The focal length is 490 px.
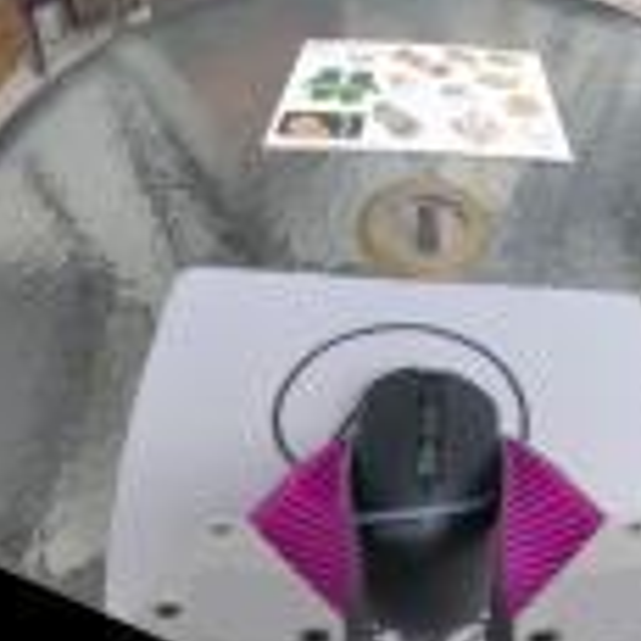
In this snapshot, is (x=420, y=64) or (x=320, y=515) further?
(x=420, y=64)

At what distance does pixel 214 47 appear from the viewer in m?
0.418

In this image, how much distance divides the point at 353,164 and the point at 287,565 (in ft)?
0.870

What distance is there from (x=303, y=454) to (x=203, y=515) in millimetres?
56

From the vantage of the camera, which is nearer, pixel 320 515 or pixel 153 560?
pixel 320 515

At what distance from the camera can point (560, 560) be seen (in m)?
0.086

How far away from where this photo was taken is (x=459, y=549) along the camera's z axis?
0.125m

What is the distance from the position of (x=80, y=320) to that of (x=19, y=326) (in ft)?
0.179

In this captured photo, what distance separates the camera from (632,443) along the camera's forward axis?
0.195m

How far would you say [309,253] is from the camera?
27.5cm

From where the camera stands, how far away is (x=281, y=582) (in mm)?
90

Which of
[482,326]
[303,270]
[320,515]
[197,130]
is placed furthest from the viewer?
[197,130]

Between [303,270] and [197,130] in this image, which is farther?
[197,130]

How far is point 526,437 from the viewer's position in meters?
0.206

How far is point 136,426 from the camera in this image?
9.15 inches

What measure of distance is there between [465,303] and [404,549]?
15.1 centimetres

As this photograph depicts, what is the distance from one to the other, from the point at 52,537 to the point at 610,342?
0.314 meters

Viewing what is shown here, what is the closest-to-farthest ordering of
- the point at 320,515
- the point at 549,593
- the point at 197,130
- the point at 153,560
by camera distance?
the point at 549,593, the point at 320,515, the point at 153,560, the point at 197,130

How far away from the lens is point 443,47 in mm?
379

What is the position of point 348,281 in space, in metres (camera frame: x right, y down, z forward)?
(0.015, -0.021, 0.260)

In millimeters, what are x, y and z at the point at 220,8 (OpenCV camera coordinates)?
(-133, -347, 469)

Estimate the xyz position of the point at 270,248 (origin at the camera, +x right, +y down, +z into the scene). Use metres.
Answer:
(-0.030, -0.041, 0.280)

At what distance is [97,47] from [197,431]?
1.575ft
